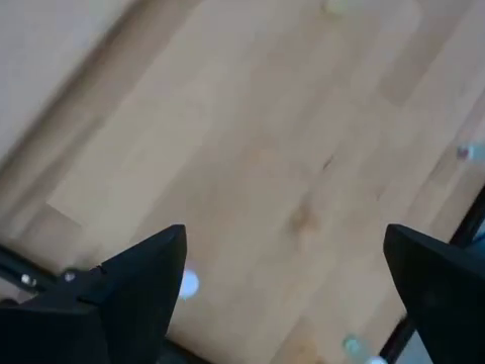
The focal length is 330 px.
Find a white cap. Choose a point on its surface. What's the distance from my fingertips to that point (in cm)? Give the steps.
Where the fingertips would meet: at (283, 242), depth ≈ 11.0 cm
White cap: at (188, 293), depth ≈ 32.7 cm
Ahead = object depth − fingertip depth = 32.7 − 11.0 = 21.7 cm
Right of the fingertips ≈ -7.5 cm
Down from the fingertips ≈ 9.0 cm
Straight-line distance = √(ahead² + right² + down²) = √(21.7² + (-7.5)² + 9.0²) = 24.7 cm
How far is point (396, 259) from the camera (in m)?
0.10
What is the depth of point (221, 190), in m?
0.39
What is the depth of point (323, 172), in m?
0.42
